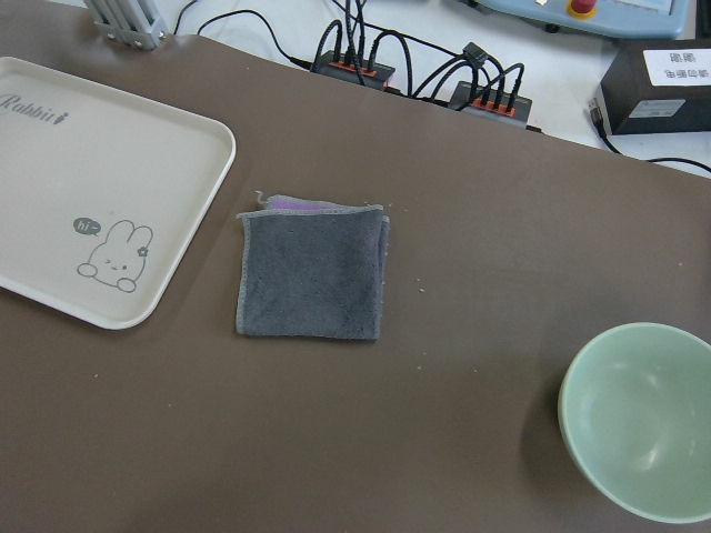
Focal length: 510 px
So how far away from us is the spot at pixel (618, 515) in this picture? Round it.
38 cm.
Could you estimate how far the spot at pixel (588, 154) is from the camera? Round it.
49 cm.
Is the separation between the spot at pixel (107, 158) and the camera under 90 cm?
Yes.
